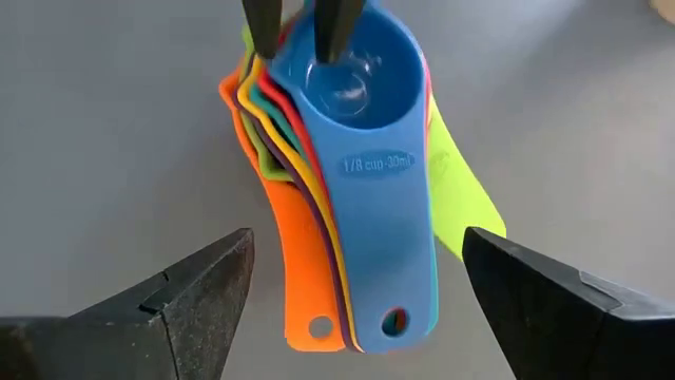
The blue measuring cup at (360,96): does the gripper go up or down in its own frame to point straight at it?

You'd move up.

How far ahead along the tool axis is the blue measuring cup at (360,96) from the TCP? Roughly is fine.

4 cm from the fingertips.

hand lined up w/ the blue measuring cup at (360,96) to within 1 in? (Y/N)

N

